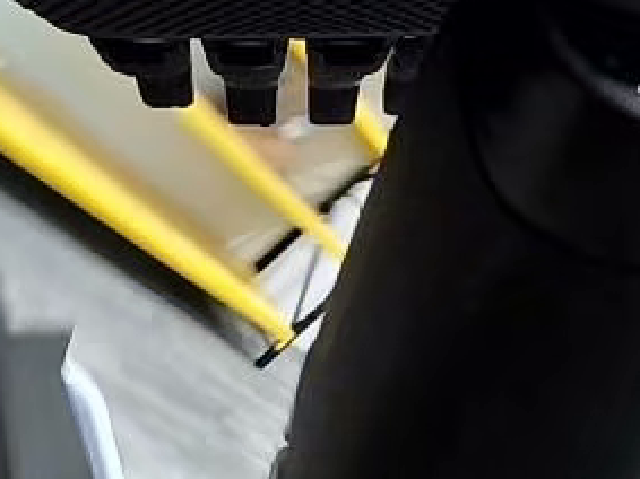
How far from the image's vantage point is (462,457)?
7.7 cm

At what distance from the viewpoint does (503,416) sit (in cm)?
7.3

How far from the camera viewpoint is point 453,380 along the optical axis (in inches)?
2.85

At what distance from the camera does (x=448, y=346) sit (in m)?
0.071

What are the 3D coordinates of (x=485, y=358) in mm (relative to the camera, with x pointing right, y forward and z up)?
(17, 70, -12)

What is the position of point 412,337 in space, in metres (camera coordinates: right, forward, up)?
(0.010, 0.073, -0.010)

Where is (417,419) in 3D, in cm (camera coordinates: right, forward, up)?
(1.0, 7.6, -1.9)

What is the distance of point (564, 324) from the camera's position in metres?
0.067

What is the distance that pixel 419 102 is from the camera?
0.070 m

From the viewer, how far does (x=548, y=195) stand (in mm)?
61

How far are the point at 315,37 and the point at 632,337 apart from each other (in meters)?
0.049

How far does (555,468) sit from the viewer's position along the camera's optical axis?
0.250 ft

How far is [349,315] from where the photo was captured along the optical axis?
82mm
